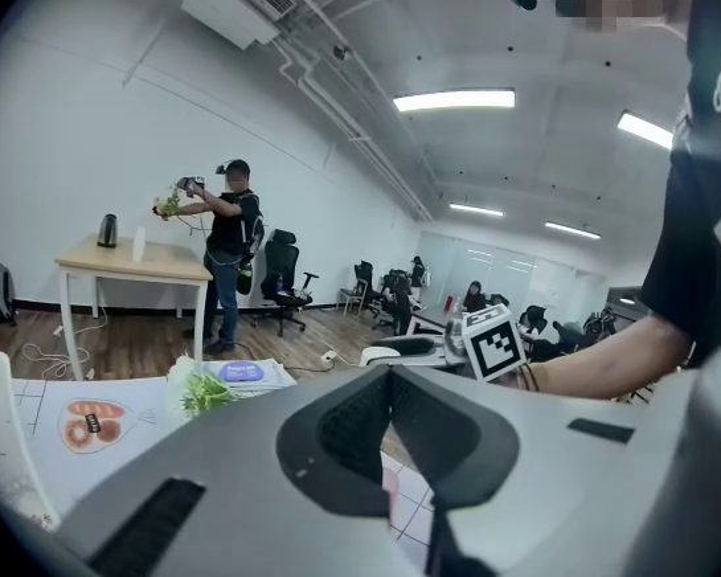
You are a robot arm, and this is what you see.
Q1. So how far away from us is pixel x=265, y=97 in this picture? Measure in cm. Number only.
A1. 164

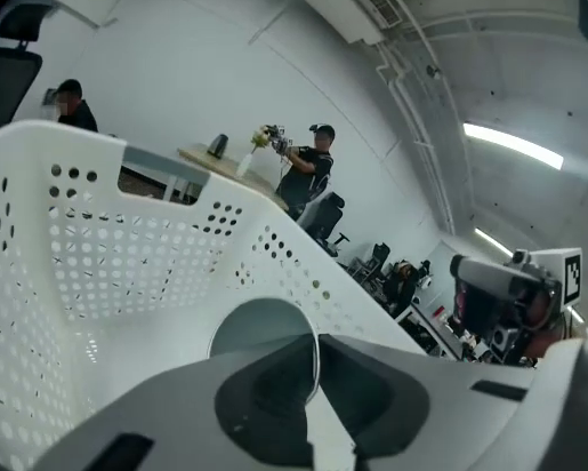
Q2. So how far away from us is pixel x=362, y=148 in this picture? Measure in cm. Number only.
A2. 251

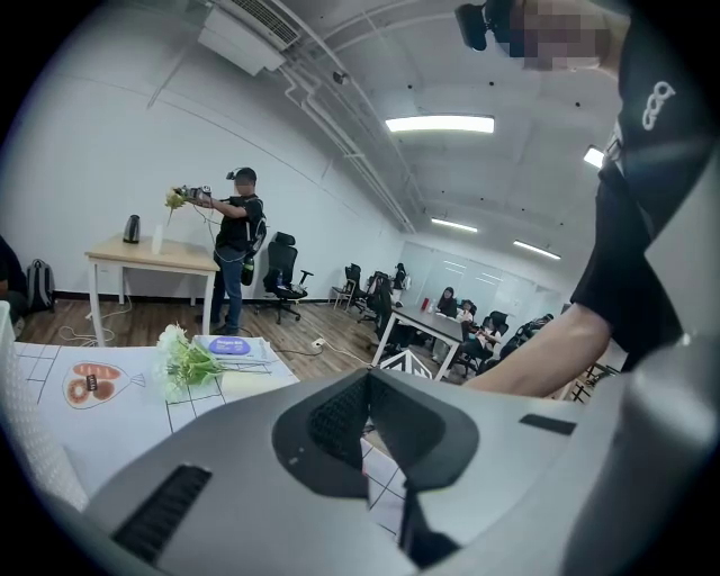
Q3. So how far away from us is pixel x=434, y=280 in this picture? Measure in cm. Number only.
A3. 507

